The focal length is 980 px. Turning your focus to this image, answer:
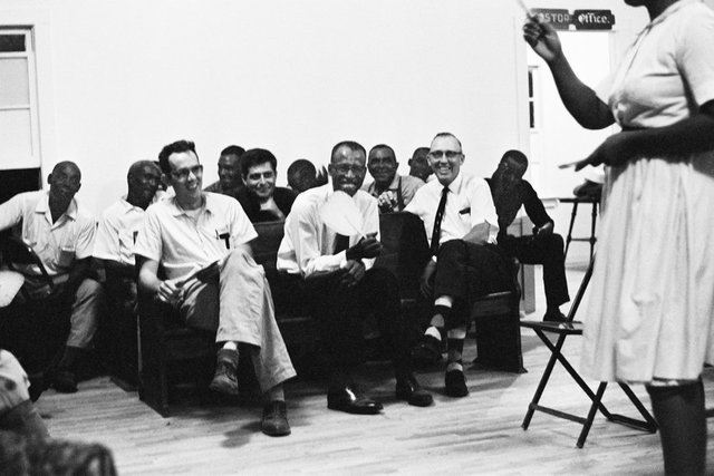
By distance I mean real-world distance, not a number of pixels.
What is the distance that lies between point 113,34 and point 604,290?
5.25 meters

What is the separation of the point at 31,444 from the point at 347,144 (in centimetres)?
374

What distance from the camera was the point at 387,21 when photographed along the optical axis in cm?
758

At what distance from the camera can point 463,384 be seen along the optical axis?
188 inches

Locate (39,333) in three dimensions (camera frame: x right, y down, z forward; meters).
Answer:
(-1.69, 0.51, 5.19)

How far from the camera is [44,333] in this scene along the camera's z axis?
17.1 ft

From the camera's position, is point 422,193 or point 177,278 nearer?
point 177,278

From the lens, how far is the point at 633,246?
2.10m

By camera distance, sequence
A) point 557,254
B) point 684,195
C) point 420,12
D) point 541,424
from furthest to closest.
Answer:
point 420,12, point 557,254, point 541,424, point 684,195

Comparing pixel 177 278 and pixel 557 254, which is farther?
pixel 557 254

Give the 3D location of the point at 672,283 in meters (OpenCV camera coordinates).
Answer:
(0.67, 0.10, 2.06)

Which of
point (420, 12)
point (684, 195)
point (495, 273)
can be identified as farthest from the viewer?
point (420, 12)

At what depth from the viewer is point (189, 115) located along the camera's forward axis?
22.7 feet

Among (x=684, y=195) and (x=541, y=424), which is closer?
(x=684, y=195)

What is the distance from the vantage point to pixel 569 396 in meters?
4.61

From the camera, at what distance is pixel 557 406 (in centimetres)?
443

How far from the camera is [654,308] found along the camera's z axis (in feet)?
6.75

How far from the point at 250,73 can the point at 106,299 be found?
2296 millimetres

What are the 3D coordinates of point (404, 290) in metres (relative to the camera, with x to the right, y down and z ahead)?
(0.26, 0.28, 5.27)

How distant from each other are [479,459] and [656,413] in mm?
1575

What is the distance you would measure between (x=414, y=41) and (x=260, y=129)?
4.86ft

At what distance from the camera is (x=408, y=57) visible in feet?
25.1

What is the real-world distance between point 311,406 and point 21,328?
169 cm
